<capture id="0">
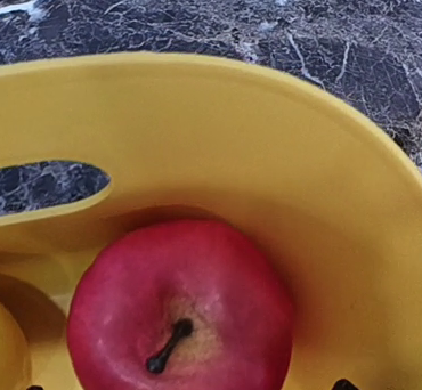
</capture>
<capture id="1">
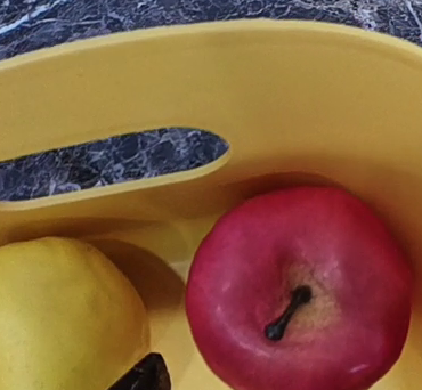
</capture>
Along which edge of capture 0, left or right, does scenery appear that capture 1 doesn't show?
right
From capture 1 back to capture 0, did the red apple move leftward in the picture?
yes
